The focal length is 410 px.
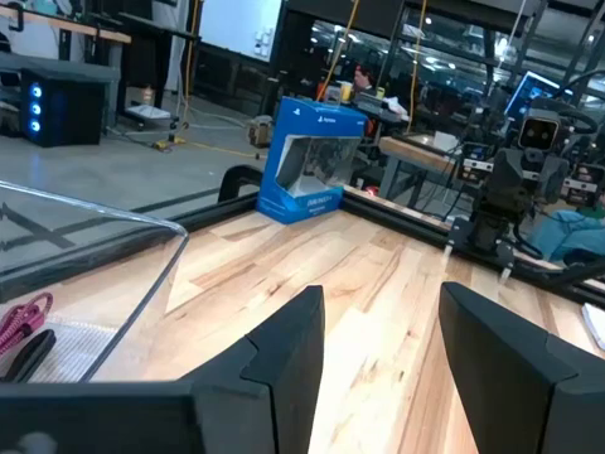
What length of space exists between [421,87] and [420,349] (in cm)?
406.4

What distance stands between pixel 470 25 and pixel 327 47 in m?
1.402

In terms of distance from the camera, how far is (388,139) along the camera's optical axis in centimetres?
196.7

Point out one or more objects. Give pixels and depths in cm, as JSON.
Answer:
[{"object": "bin", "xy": [126, 264], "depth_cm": 39.4}]

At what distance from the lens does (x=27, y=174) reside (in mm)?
2487

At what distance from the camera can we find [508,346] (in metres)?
0.067

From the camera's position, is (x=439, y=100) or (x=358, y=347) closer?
(x=358, y=347)

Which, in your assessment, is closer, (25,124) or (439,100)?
(25,124)

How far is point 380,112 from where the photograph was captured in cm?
370.2

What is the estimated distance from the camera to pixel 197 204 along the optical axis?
269.9cm

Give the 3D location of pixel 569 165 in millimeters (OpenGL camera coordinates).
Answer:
(342, 79, -490)

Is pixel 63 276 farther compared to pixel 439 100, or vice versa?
pixel 439 100

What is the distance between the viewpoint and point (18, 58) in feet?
9.317

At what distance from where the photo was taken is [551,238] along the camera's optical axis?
78.55 inches

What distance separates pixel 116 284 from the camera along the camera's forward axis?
398mm

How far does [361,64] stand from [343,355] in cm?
409.2

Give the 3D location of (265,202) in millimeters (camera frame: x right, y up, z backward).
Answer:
(-57, 39, -656)

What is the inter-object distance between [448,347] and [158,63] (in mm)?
4379
